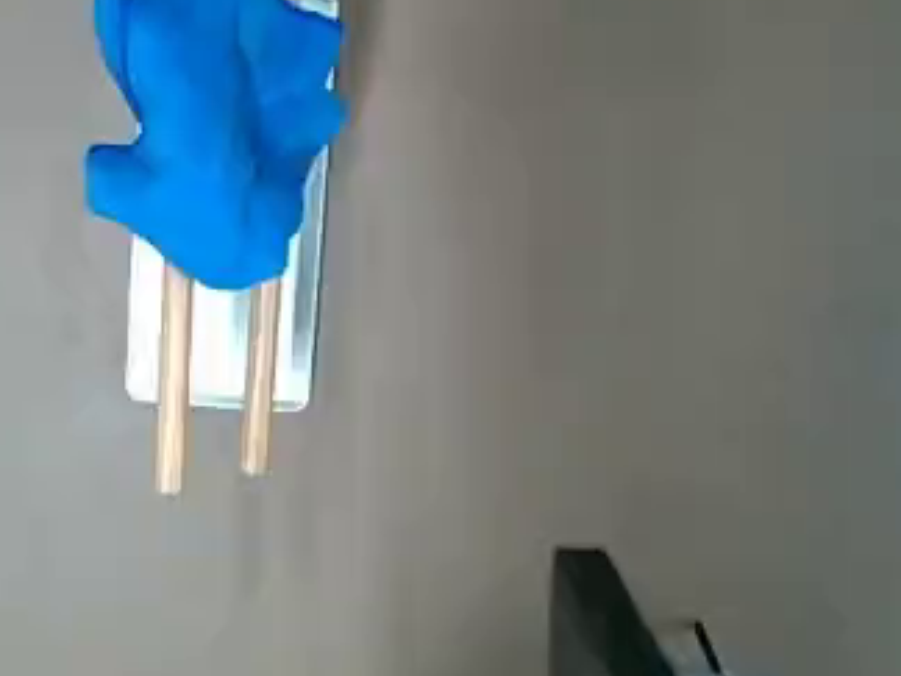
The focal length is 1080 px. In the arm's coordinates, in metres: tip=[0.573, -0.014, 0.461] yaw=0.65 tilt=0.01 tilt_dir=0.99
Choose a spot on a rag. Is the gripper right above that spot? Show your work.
Rag: pixel (209, 109)
Where the gripper would land: (283, 249)
Offset right in the picture ~ -0.029 m
Offset up in the picture ~ 0.060 m
Picture right, in the arm's axes = (cos(yaw), sin(yaw)) = (cos(0.65), sin(0.65)) = (0.796, 0.605)
Picture up, in the arm's axes = (-sin(yaw), cos(yaw)) = (-0.605, 0.796)
Move = offset right * picture right + offset up * picture up = -0.029 * (0.796, 0.605) + 0.060 * (-0.605, 0.796) = (-0.059, 0.030) m
Target = tip + move = (0.573, -0.014) + (-0.059, 0.030) = (0.514, 0.016) m
Length of the move = sqrt((-0.059)**2 + 0.030**2) = 0.066 m
Lined up (within 0.02 m)? 0.066 >= 0.02, so no
